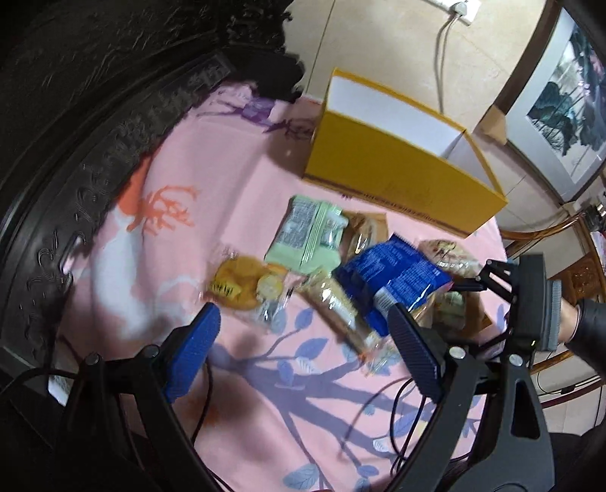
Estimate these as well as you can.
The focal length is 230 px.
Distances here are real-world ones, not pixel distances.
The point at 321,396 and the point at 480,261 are 373 mm apart.
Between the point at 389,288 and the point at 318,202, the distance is 143 mm.
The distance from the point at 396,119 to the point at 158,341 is 548 mm.
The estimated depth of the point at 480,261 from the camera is 347 mm.
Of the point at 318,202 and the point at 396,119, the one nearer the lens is the point at 318,202.
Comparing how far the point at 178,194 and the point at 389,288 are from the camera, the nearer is the point at 389,288.
